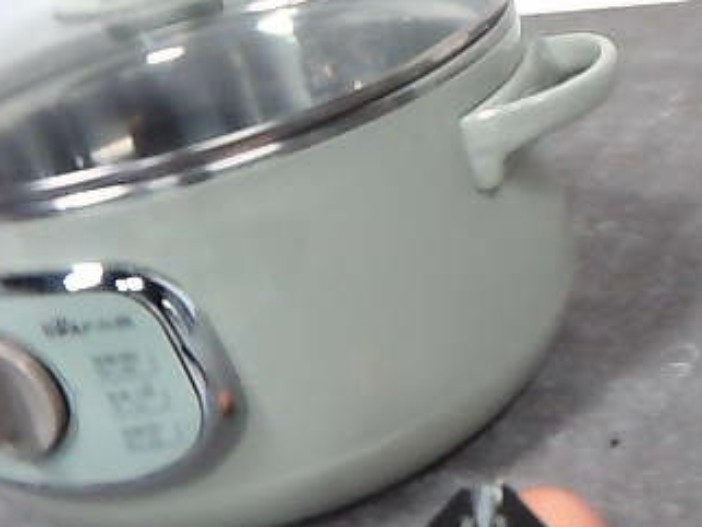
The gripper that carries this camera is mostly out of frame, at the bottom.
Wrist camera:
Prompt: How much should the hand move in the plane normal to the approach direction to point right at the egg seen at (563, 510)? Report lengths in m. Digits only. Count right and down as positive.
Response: (+0.021, +0.072)

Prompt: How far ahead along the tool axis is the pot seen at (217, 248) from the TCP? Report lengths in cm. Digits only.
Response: 14.1

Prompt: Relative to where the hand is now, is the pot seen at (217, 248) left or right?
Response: left

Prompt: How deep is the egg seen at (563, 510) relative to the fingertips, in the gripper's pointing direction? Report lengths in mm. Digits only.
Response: 115

